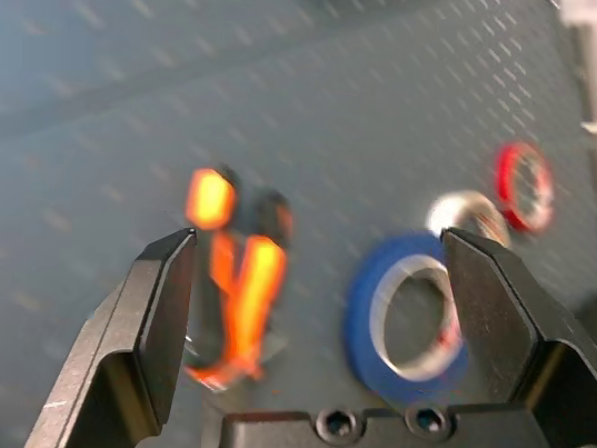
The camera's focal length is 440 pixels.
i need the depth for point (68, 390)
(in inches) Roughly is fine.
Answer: Maybe 3 in.
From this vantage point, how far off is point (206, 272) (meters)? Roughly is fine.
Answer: Around 0.23 m.
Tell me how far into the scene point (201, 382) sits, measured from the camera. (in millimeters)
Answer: About 228 mm from the camera.
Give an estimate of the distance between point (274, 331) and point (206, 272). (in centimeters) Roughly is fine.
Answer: Around 5 cm, point to point.
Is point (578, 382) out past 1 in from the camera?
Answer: Yes
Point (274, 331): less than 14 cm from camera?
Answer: No
